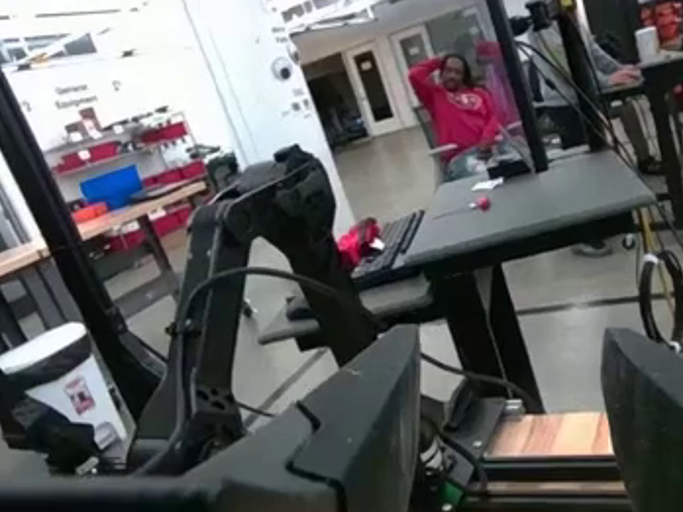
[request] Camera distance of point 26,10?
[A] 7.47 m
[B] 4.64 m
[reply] B
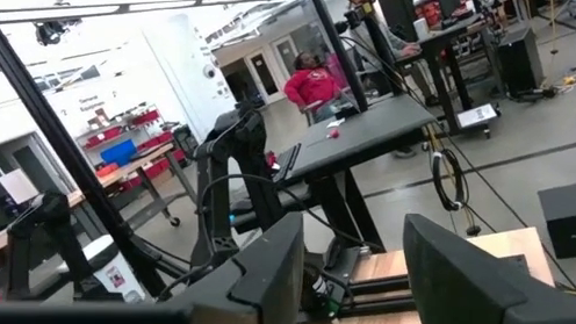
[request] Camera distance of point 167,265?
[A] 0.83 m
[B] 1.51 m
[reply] A
